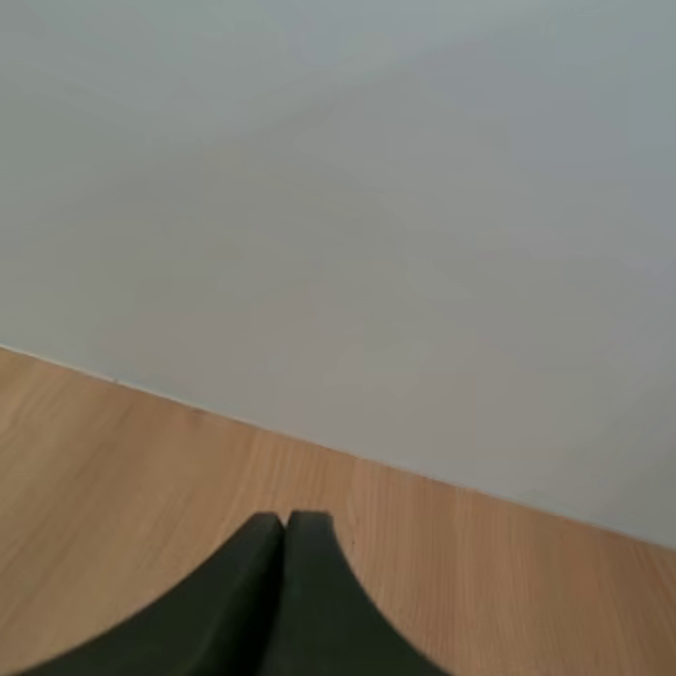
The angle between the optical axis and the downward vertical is 62°.
